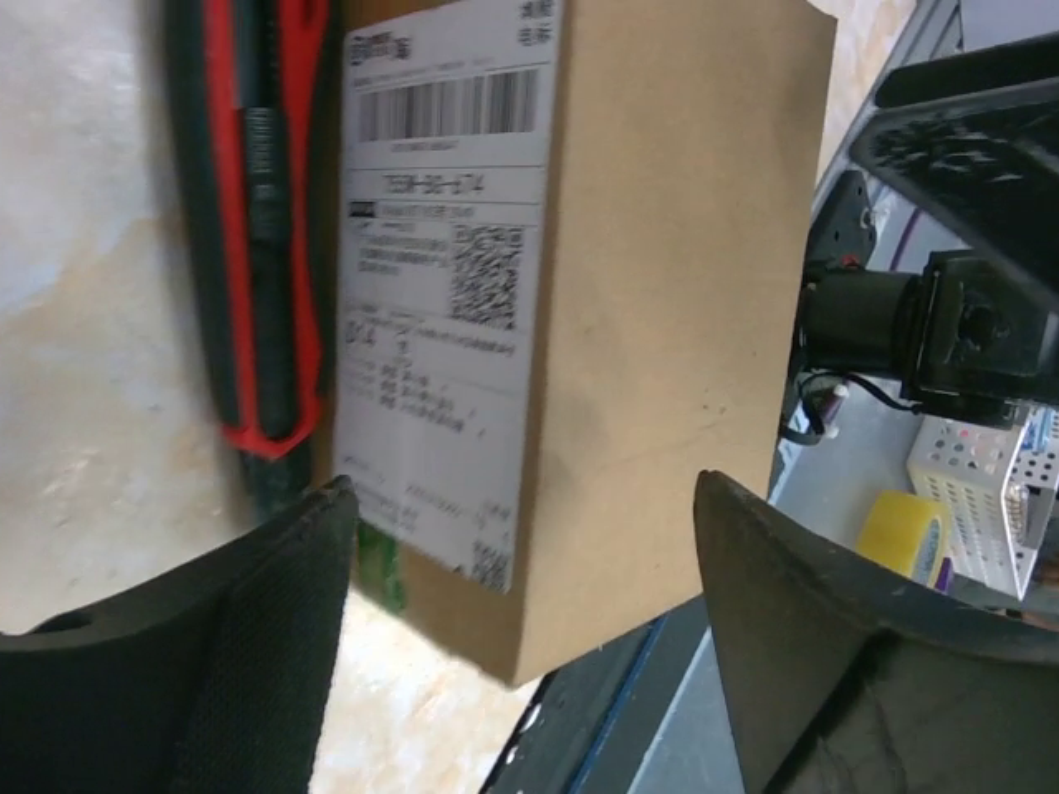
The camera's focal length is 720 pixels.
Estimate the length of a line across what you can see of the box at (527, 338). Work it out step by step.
Actual size ~ 13.7 cm
Edge pixels: (340, 334), (789, 345)
Apparent size = sqrt((789 - 340)**2 + (345 - 334)**2) = 449 px
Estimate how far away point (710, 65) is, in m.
0.17
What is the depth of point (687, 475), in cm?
20.1
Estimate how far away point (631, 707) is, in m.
0.39
